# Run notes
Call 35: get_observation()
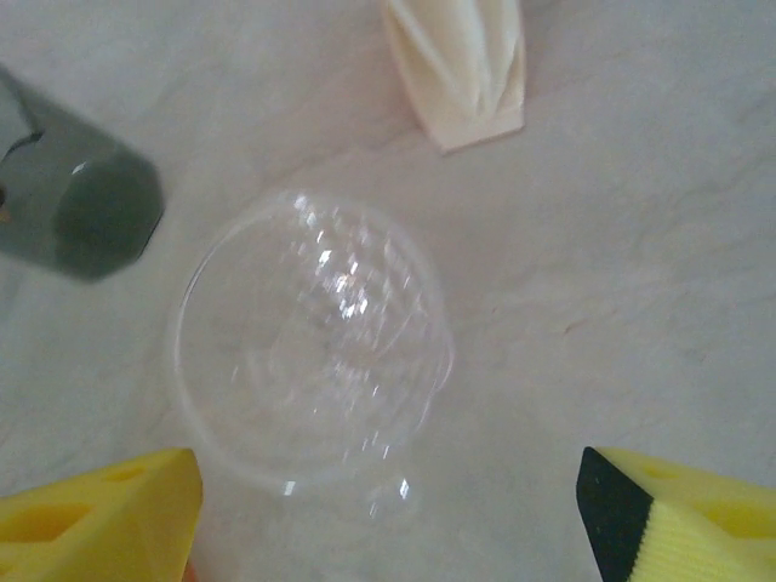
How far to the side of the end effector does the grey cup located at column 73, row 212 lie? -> 16.3 cm to the left
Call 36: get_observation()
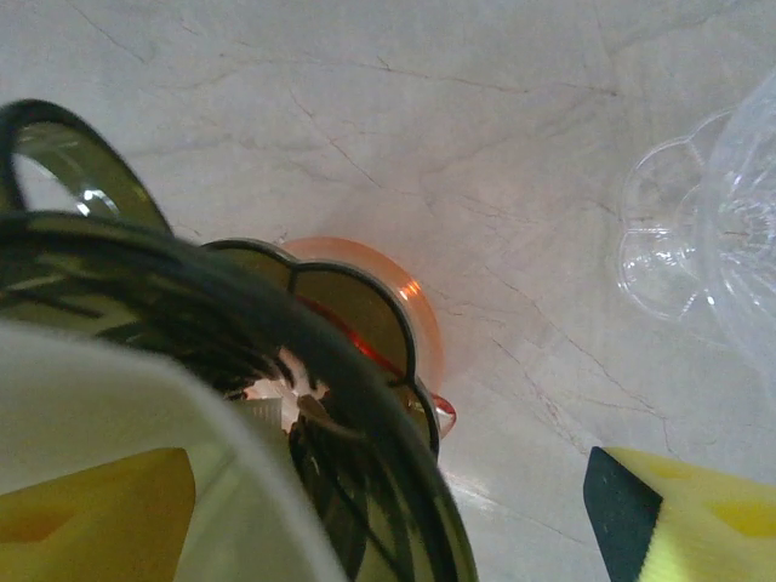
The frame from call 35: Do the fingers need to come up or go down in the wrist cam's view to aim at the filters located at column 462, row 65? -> Up
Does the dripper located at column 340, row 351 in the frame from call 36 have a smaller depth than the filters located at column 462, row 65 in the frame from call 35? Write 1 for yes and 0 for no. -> 1
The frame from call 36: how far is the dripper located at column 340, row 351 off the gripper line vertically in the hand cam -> 4.2 cm up
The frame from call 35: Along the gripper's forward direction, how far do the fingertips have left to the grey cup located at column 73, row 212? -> 16.9 cm
